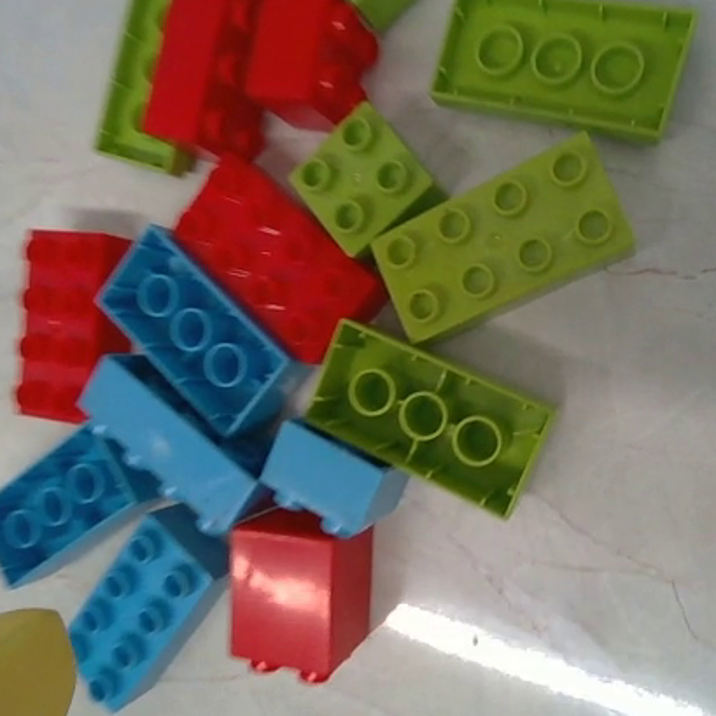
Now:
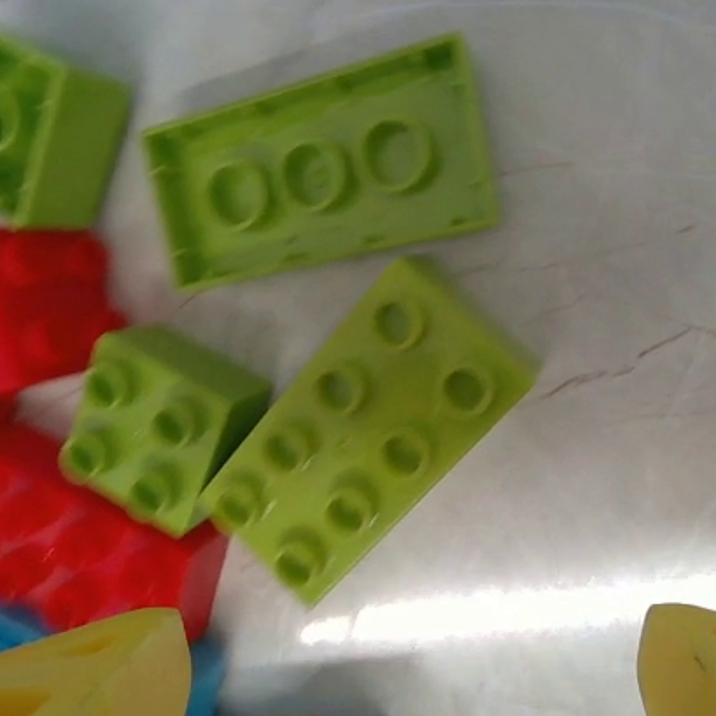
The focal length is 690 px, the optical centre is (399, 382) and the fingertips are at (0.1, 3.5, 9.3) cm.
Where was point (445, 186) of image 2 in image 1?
[639, 102]
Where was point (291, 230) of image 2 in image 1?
[522, 88]
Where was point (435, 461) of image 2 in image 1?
[552, 265]
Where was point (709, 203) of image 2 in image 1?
out of view
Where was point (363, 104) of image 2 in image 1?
[613, 29]
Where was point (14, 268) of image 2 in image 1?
[338, 25]
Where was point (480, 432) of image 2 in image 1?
[591, 260]
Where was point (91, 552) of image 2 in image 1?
[283, 255]
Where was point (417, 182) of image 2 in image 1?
[622, 93]
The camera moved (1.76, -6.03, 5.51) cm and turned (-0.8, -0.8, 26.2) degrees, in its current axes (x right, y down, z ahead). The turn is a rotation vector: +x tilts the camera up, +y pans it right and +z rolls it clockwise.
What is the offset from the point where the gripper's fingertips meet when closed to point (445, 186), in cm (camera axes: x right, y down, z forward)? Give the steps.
In image 1: (639, 102)
Lens distortion: small
Corrected for the turn = (639, 102) rotated by (0.8, 0.8, -26.2) degrees = (499, 10)
Shift in y = 10 - 186 = -176 px
Pixels from centre = 10 - 382 = -372 px
Depth = (focal length · move down - pixels from centre · move ahead) / shift = (690 · (-6.03) - (-372) · 5.51) / (-176) = (-4160.7 - (-2049.72)) / (-176) = -2110.98 / (-176) = 12.0 cm
Right of the camera = (x - centre x) · depth / focal length = (445 - 399) · 12.0 / 690 = 0.8 cm
Down from the camera = (y - centre y) · depth / focal length = (186 - 382) · 12.0 / 690 = -3.4 cm
From the fingertips = (right, down, depth) - fingertips = (0.8, -3.4, 12.0) - (0.1, 3.5, 9.3) = (0.7, -6.9, 2.7) cm
Between the fingers? no
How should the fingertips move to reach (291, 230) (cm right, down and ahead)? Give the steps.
In image 1: (522, 88)
Lens distortion: small
Corrected for the turn = (522, 88) rotated by (0.8, 0.8, -26.2) degrees = (387, 50)
Shift in y = 50 - 230 = -180 px
Pixels from centre = 50 - 382 = -332 px
Depth = (focal length · move down - pixels from centre · move ahead) / shift = (690 · (-6.03) - (-332) · 5.51) / (-180) = (-4160.7 - (-1829.32)) / (-180) = -2331.38 / (-180) = 13.0 cm
Right of the camera = (x - centre x) · depth / focal length = (291 - 399) · 13.0 / 690 = -2.0 cm
Down from the camera = (y - centre y) · depth / focal length = (230 - 382) · 13.0 / 690 = -2.9 cm
From the fingertips = (right, down, depth) - fingertips = (-2.0, -2.9, 13.0) - (0.1, 3.5, 9.3) = (-2.1, -6.4, 3.7) cm
Between the fingers? no
